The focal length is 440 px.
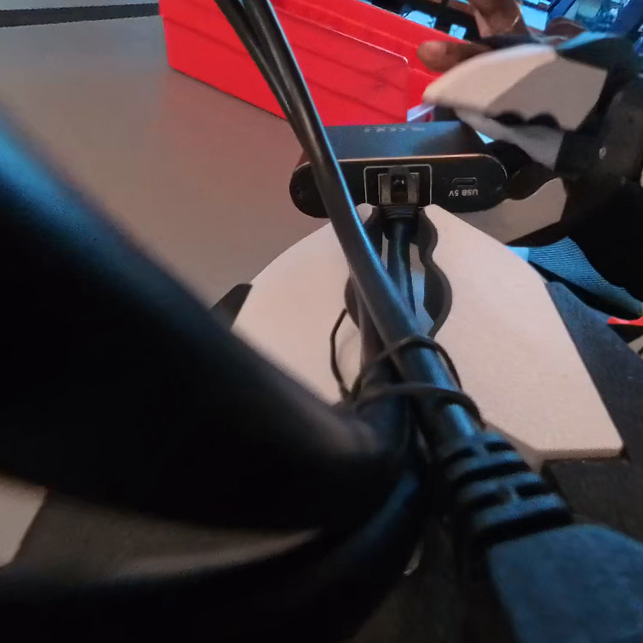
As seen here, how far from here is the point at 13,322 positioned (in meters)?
0.037

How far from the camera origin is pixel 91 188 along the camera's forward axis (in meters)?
0.308

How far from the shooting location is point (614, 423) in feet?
0.206

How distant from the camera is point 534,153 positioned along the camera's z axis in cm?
19.1

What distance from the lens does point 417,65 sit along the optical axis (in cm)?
49.1

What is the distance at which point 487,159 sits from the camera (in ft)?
0.425

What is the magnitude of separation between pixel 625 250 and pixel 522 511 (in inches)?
13.26

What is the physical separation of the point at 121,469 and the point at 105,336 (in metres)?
0.012

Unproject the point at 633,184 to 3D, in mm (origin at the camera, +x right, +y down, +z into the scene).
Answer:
(175, -75, 209)

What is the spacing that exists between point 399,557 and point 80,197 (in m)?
0.304

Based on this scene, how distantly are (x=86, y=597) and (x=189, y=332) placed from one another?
0.030 m

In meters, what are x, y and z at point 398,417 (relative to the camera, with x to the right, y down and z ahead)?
(0.012, 0.013, 0.068)

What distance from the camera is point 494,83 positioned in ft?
0.441

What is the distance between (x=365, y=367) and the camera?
78 millimetres

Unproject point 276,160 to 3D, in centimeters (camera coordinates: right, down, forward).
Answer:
(-3.7, -14.3, 37.8)

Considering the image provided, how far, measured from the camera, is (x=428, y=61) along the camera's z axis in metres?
0.170
